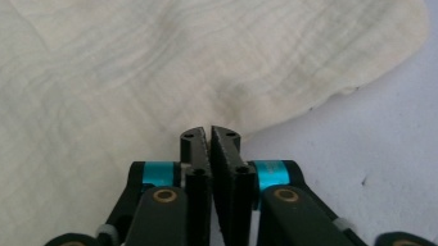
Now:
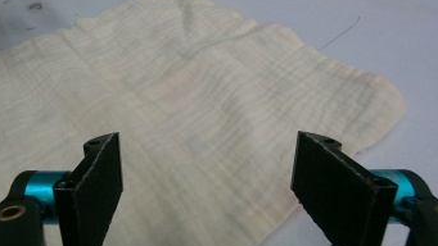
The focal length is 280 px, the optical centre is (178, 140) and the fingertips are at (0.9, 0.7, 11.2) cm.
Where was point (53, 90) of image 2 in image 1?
out of view
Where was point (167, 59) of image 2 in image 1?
out of view
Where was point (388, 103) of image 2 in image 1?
[405, 24]
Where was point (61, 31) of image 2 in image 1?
out of view
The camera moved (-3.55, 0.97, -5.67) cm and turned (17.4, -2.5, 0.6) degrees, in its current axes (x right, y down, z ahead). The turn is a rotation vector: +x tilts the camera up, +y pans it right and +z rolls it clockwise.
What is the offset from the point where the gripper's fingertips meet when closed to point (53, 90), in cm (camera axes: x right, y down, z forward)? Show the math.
Same point in image 1: out of view, so can't triangulate
Depth ≈ 23.9 cm
Right of the camera = (x − centre x) × depth / focal length = (53 − 178) × 23.9 / 280 = -10.7 cm
Down from the camera = (y − centre y) × depth / focal length = (90 − 140) × 23.9 / 280 = -4.3 cm
From the fingertips = (right, down, depth) − fingertips = (-10.7, -4.3, 23.9) − (0.9, 0.7, 11.2) = (-11.6, -5.0, 12.7) cm
Between the fingers? no
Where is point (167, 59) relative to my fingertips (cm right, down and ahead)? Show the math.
Same point in image 1: out of view, so can't triangulate
Depth ≈ 24.9 cm
Right of the camera = (x − centre x) × depth / focal length = (167 − 178) × 24.9 / 280 = -1.0 cm
Down from the camera = (y − centre y) × depth / focal length = (59 − 140) × 24.9 / 280 = -7.2 cm
From the fingertips = (right, down, depth) − fingertips = (-1.0, -7.2, 24.9) − (0.9, 0.7, 11.2) = (-1.9, -7.9, 13.7) cm
Between the fingers? no
